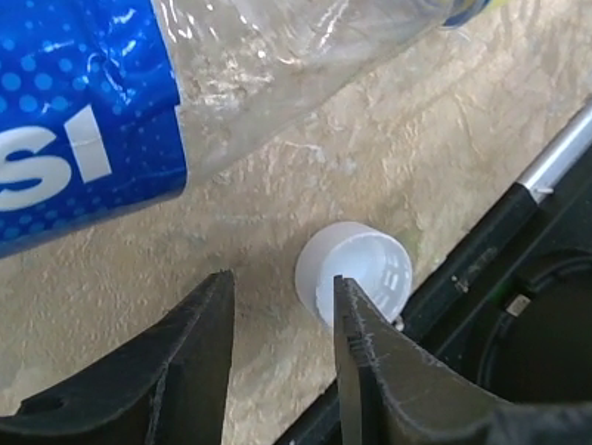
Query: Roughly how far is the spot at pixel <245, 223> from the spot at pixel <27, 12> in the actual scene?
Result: About 3.5 in.
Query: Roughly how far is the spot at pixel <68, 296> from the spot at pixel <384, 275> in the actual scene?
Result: About 3.2 in.
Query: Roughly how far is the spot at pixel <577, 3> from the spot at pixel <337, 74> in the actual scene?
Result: About 4.7 in.
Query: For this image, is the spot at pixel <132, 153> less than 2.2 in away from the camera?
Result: No.
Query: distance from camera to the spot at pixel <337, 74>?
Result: About 4.1 in from the camera.
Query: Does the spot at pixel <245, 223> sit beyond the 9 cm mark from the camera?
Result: Yes.
